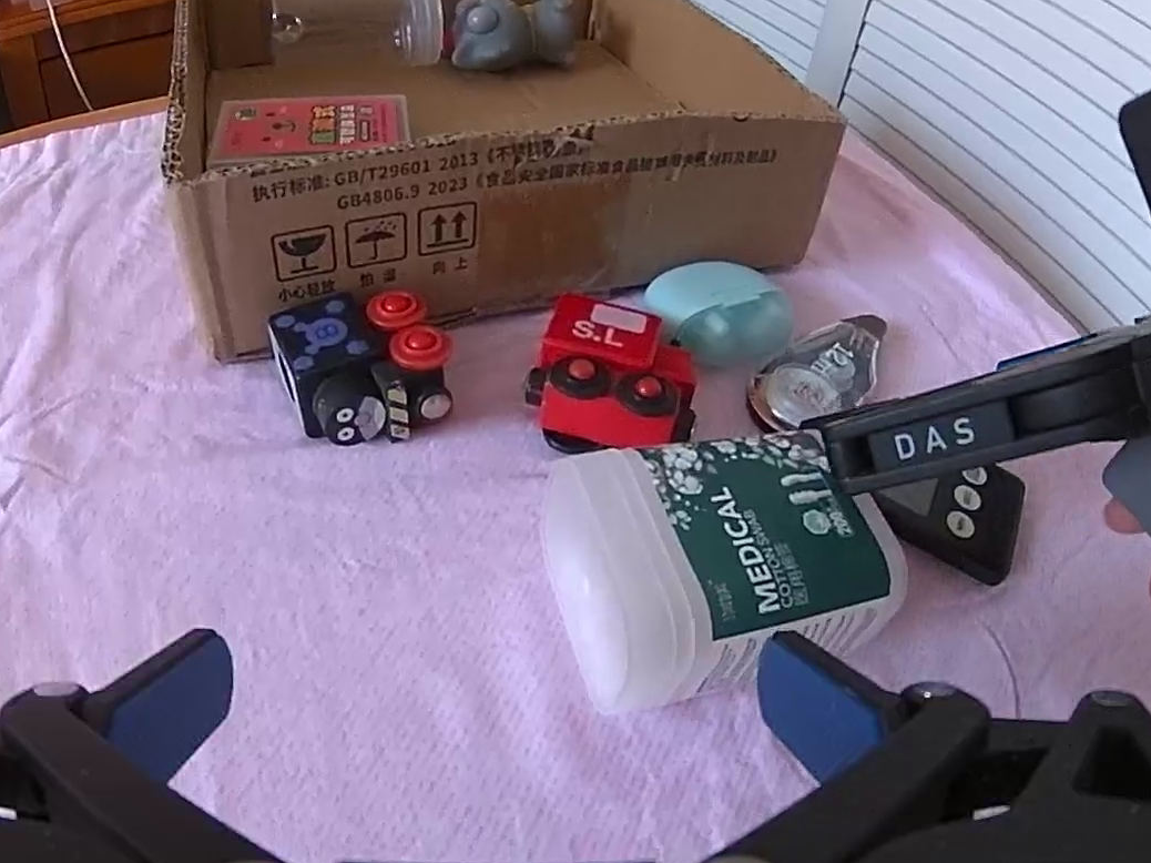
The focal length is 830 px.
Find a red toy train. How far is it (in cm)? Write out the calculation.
Pixel: (605, 385)
Opposite edges: (530, 372), (695, 377)
Size in the image = sqrt((695 - 530)^2 + (377 - 372)^2) = 165 px
Real size ≈ 5.2 cm
Depth = focal length * real size / size in the image = 830 * 5.2 / 165 = 26.2 cm
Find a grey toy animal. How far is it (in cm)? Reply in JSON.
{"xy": [501, 34], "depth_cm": 40.1}
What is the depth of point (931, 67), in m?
0.564
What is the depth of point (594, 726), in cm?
20.4
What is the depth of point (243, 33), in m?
0.410
